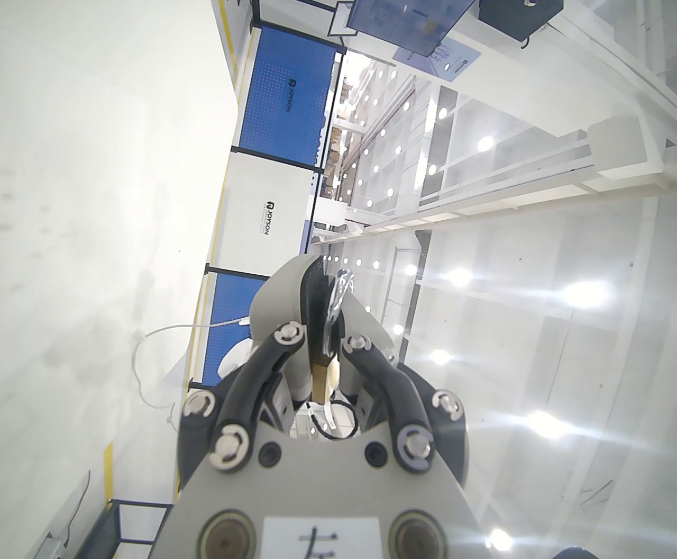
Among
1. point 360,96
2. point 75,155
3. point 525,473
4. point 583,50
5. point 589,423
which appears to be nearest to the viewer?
point 75,155

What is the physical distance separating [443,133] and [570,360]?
18.448 feet

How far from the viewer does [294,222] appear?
3078 mm

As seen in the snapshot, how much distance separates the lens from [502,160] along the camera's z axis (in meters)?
4.797

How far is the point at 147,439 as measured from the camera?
2.146 metres

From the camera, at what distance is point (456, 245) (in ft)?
20.407

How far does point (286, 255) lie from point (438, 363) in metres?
5.315

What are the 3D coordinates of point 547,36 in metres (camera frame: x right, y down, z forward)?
(2.180, -2.428, 2.203)

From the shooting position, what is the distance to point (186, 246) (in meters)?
0.442

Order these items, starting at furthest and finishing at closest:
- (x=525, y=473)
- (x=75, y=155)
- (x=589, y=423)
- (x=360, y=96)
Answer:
(x=360, y=96) > (x=525, y=473) > (x=589, y=423) > (x=75, y=155)

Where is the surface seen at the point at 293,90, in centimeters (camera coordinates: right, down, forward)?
(-39.8, -214.0, 278.0)

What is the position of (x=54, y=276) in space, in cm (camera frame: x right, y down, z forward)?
(-20.2, -0.2, 17.3)

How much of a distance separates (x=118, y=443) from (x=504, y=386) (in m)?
6.271

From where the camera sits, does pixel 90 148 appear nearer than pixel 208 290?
Yes

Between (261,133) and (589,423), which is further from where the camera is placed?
(589,423)

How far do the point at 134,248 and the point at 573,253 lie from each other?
587.4cm

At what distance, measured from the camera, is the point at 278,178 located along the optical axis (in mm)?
2939

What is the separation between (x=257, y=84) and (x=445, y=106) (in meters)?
5.450

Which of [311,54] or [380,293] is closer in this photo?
[311,54]

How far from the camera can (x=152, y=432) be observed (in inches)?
86.46

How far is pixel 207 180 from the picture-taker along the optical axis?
461 mm

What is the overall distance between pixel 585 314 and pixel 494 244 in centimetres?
207.3

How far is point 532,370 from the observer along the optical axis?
15.397ft
